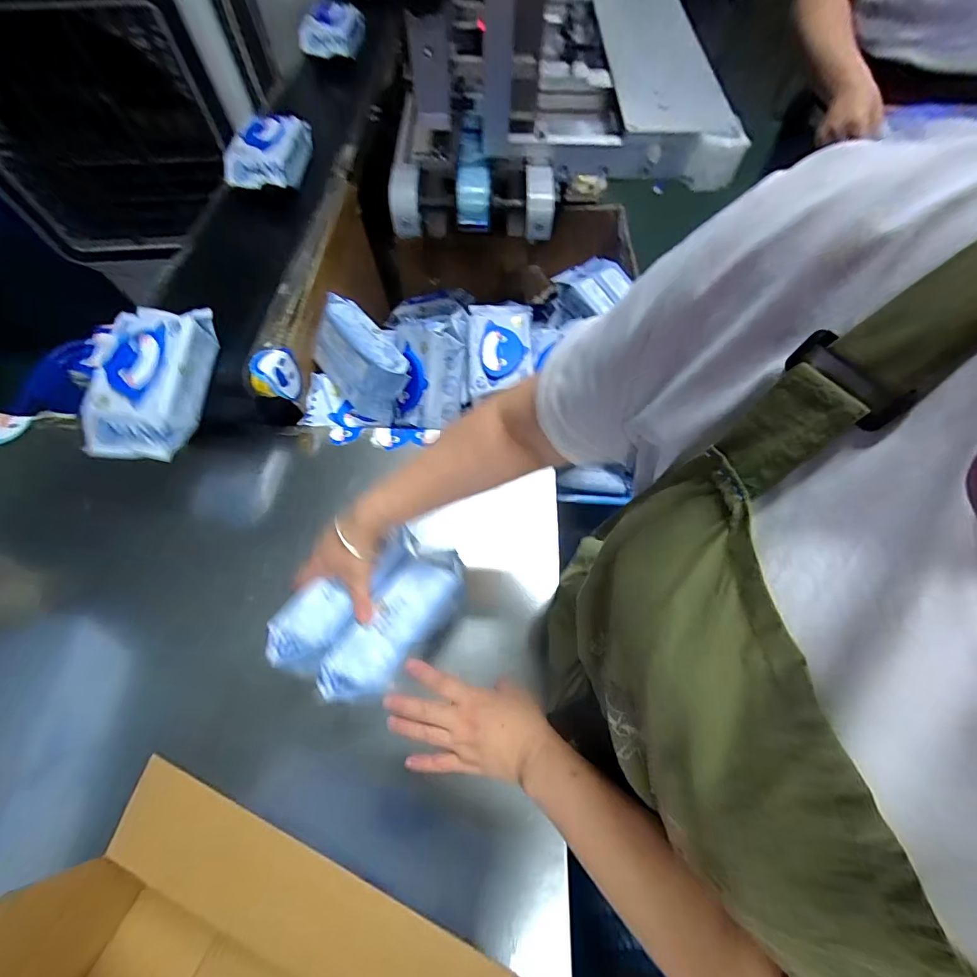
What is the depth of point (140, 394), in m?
0.57
